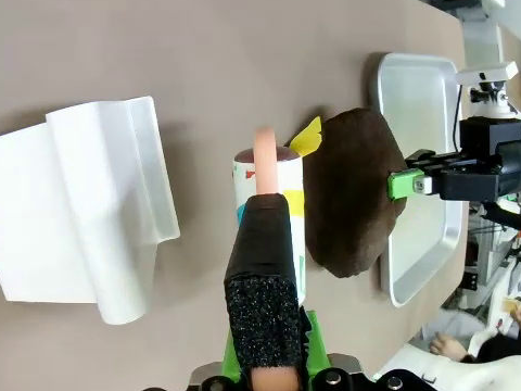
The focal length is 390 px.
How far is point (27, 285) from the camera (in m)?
0.212
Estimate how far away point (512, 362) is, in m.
0.744
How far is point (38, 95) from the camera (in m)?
0.215
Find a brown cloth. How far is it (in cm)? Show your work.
Position in the image: (352, 215)
Opposite edges: (354, 109), (354, 275)
Span in pixels = 275 - 109 = 166 px
True span ~ 16.0 cm
Distance = focal length * true span / span in pixels = 390 * 16.0 / 166 = 37.6 cm
